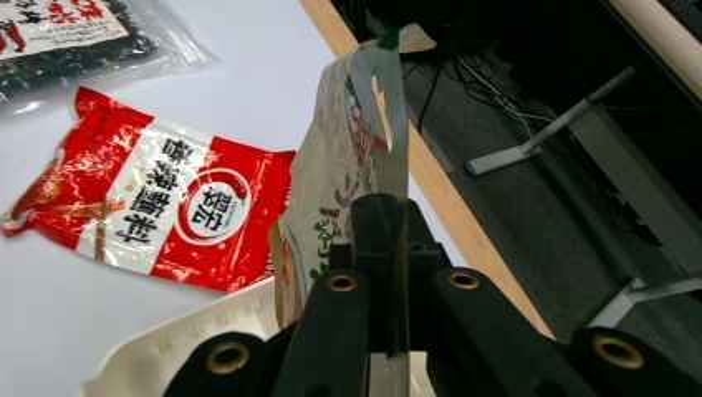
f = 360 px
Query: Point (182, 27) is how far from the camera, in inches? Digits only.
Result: 16.8
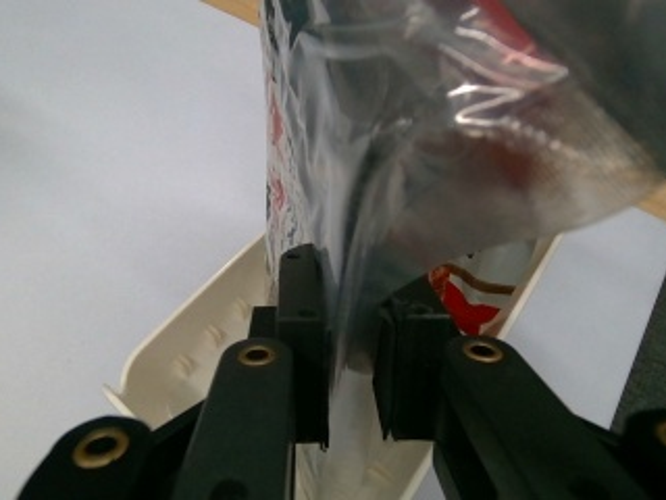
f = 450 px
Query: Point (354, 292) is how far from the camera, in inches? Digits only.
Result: 3.3
